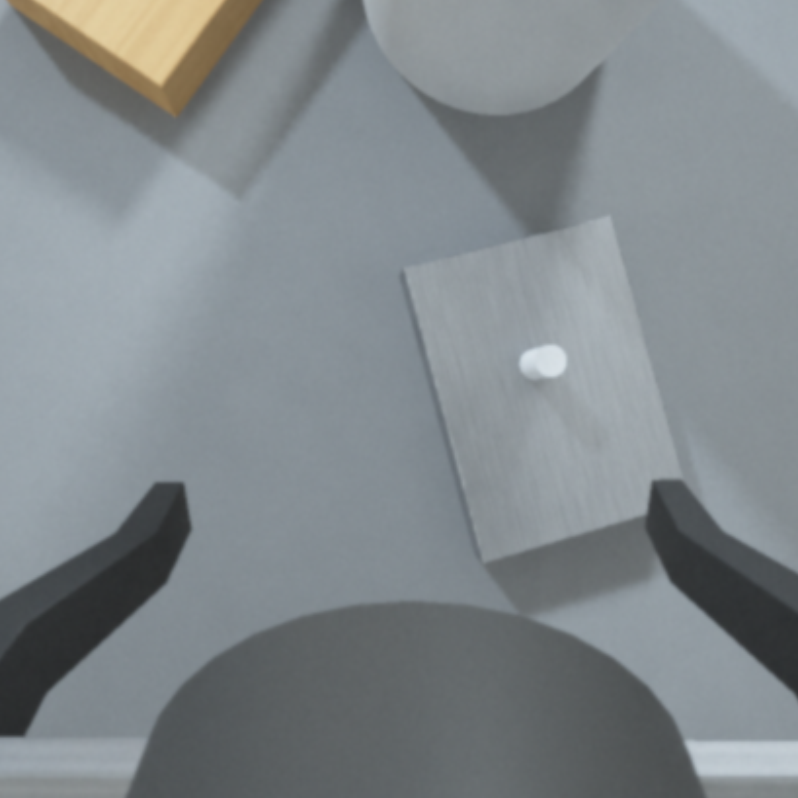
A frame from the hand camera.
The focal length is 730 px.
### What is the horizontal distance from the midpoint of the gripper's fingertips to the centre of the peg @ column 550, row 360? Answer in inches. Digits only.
2.1

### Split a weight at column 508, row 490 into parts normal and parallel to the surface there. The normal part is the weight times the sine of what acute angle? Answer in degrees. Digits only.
90

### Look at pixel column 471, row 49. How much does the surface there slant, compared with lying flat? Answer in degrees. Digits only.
86

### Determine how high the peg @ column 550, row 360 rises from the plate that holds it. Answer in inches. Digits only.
0.6

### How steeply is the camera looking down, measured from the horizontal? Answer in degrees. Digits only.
84

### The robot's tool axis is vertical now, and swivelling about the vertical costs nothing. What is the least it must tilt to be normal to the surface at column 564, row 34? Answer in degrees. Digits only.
87

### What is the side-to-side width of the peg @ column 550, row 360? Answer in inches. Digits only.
0.3

